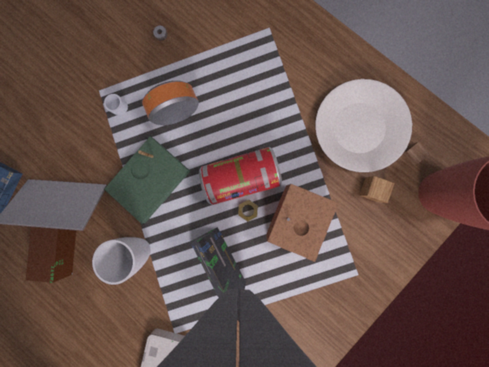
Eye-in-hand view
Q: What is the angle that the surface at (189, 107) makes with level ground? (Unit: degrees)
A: approximately 90 degrees
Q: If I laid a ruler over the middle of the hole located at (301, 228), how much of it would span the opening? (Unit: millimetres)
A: approximately 23 mm
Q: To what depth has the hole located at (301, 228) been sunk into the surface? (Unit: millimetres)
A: approximately 7 mm
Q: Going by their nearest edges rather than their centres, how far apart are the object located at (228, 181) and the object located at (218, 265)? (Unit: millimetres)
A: approximately 40 mm
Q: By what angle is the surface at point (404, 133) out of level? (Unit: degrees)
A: approximately 28 degrees
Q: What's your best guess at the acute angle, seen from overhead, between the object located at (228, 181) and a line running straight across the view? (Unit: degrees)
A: approximately 16 degrees
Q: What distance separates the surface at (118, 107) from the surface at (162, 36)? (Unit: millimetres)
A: approximately 151 mm
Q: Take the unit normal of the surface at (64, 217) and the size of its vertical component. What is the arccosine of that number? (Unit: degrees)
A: approximately 36 degrees
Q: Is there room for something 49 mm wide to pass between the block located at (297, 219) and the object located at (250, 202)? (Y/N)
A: N
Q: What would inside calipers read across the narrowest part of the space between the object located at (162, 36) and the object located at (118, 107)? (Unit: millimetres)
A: approximately 126 mm
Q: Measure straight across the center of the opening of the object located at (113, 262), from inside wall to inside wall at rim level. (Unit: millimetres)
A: approximately 59 mm
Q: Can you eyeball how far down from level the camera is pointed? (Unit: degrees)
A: approximately 86 degrees
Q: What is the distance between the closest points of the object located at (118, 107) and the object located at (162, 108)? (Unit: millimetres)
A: approximately 56 mm
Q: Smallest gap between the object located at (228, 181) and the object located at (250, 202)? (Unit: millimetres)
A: approximately 11 mm
